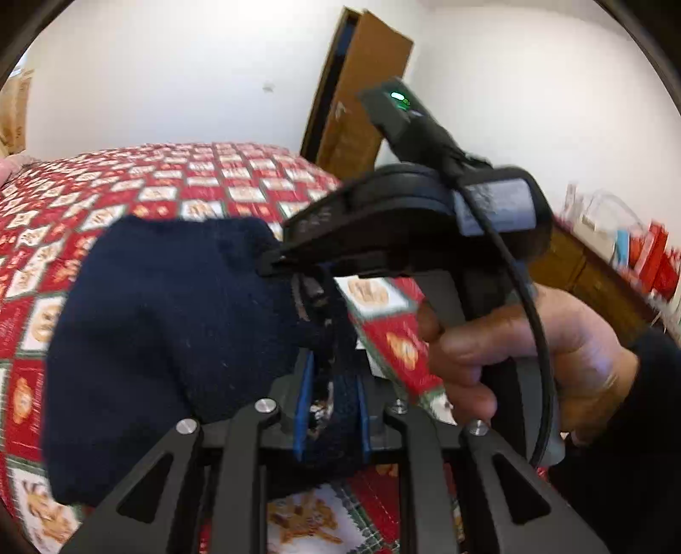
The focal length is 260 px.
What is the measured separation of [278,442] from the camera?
0.203 ft

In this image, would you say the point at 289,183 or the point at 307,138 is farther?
the point at 307,138

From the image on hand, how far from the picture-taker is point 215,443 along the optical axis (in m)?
0.060

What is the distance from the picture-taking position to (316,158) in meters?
2.208

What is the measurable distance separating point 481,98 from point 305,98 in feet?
5.255

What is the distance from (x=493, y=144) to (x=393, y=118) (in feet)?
7.220

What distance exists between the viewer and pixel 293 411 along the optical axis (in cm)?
7.2

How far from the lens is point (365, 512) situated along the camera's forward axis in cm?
14.0

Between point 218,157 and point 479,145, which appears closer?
point 218,157

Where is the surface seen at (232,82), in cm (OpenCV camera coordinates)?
(-81.3, -168.7, 148.9)

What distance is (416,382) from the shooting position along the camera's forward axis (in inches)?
10.05

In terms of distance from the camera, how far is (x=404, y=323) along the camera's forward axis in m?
0.329

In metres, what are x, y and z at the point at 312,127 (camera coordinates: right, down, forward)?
(-0.199, -1.558, 2.134)

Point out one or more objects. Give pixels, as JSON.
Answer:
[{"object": "wooden door", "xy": [353, 98]}, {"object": "cluttered dresser", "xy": [604, 264]}, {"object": "small navy knit garment", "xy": [161, 332]}]

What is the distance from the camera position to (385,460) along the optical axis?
65mm

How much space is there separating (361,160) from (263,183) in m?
1.835

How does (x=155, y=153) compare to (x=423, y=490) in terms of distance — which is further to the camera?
(x=155, y=153)

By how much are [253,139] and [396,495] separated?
95.83 inches
